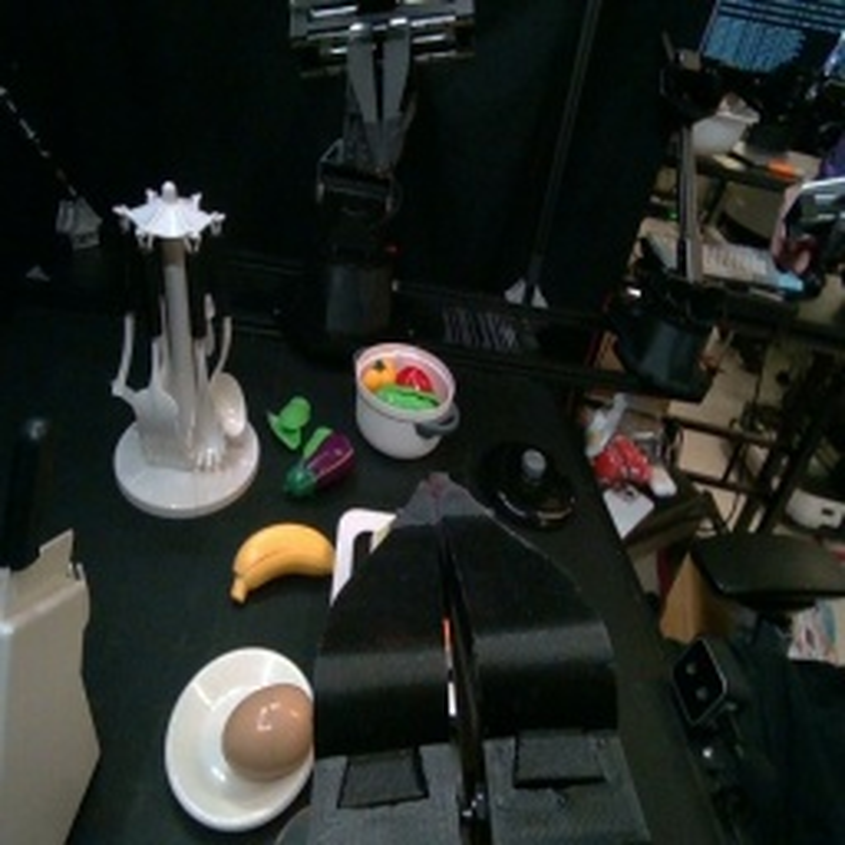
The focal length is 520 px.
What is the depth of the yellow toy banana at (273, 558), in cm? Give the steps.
Actual size: about 7.6 cm
Endpoints: (235, 571), (325, 541)
Apparent size = sqrt((325 - 235)^2 + (571 - 541)^2) = 95 px
Distance from the camera = focal length * actual size / apparent size = 520 * 7.6 / 95 = 41.6 cm
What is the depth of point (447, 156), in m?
0.814
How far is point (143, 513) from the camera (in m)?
0.469
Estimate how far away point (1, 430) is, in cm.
50.3
